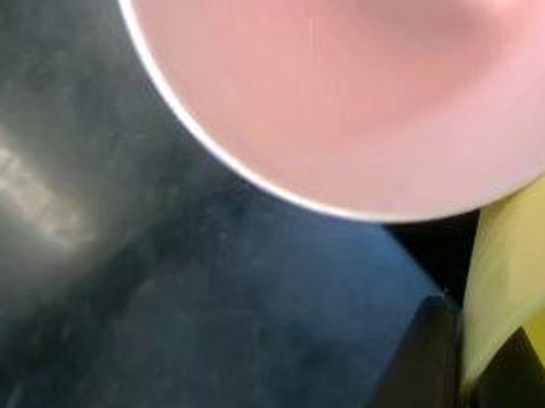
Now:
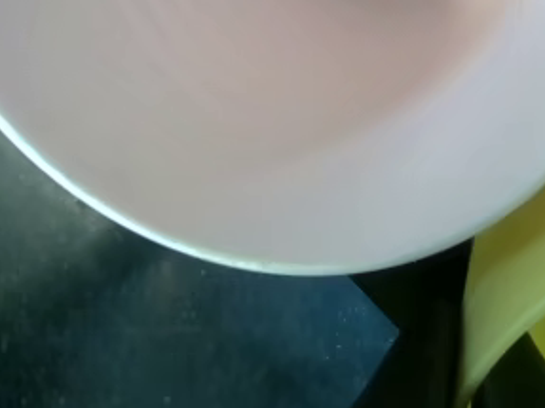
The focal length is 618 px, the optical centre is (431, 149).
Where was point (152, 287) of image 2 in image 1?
[206, 276]
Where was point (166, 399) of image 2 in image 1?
[213, 379]
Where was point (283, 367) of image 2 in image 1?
[322, 345]
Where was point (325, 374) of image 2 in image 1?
[359, 351]
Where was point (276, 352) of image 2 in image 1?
[316, 332]
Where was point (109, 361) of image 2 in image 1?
[162, 345]
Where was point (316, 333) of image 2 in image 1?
[352, 313]
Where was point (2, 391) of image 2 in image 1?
[60, 377]
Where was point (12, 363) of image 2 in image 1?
[71, 350]
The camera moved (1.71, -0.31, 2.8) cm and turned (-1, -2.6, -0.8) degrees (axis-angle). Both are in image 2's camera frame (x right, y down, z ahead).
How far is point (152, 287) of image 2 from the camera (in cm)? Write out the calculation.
Match in image 1: (206, 276)
Lens distortion: small
Corrected for the turn = (206, 276) rotated by (1, 2.6, 0.8) degrees = (236, 260)
Disparity in x = 236 - 152 = 84 px
Pixels from centre = 236 - 431 = -195 px
Depth = (focal length * move right - pixels from centre * move ahead) / disparity = (618 * 1.71 - (-195) * 2.8) / 84 = (1056.78 - (-546)) / 84 = 1602.78 / 84 = 19.1 cm
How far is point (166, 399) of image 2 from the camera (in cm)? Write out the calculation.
Match in image 1: (213, 379)
Lens distortion: small
Corrected for the turn = (213, 379) rotated by (1, 2.6, 0.8) degrees = (242, 361)
Disparity in x = 242 - 166 = 76 px
Pixels from centre = 242 - 431 = -189 px
Depth = (focal length * move right - pixels from centre * move ahead) / disparity = (618 * 1.71 - (-189) * 2.8) / 76 = (1056.78 - (-529.2)) / 76 = 1585.98 / 76 = 20.9 cm
